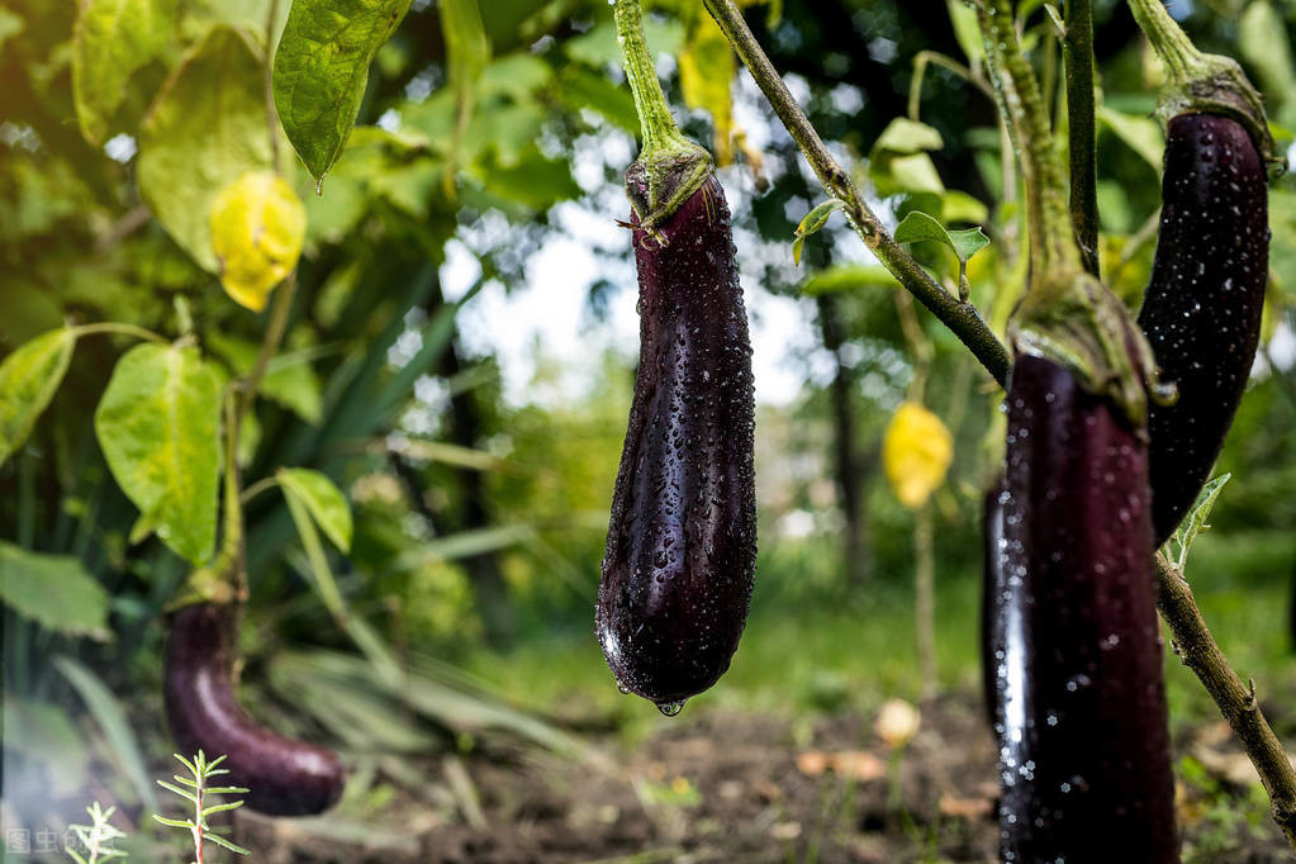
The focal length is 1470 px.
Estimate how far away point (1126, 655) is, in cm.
44.5
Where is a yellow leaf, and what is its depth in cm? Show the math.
Location: (711, 80)
Opposite edges: (697, 15), (725, 164)
Size in the image = sqrt((725 - 697)^2 + (164 - 15)^2) = 152 px
True size: about 8.1 cm
Distance = focal length * true size / size in the image = 1470 * 8.1 / 152 = 78.3 cm
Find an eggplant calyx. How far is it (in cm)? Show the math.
Location: (1088, 340)
Opposite edges: (1033, 288), (1148, 397)
Size in the image = sqrt((1148 - 1033)^2 + (397 - 288)^2) = 158 px
True size: about 4.9 cm
Distance = focal length * true size / size in the image = 1470 * 4.9 / 158 = 45.6 cm
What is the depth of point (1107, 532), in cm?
44.7
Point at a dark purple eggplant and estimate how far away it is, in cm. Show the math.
Location: (684, 466)
Opposite edges: (669, 711), (708, 179)
Size in the image = sqrt((708 - 669)^2 + (711 - 179)^2) = 533 px
True size: about 18.5 cm
Distance = focal length * true size / size in the image = 1470 * 18.5 / 533 = 51.0 cm
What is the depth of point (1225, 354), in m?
0.493
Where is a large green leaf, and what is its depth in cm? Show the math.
Location: (204, 136)
Opposite edges: (175, 240), (232, 31)
Size in the image = sqrt((232 - 175)^2 + (240 - 31)^2) = 217 px
True size: about 11.7 cm
Distance = focal length * true size / size in the image = 1470 * 11.7 / 217 = 79.3 cm
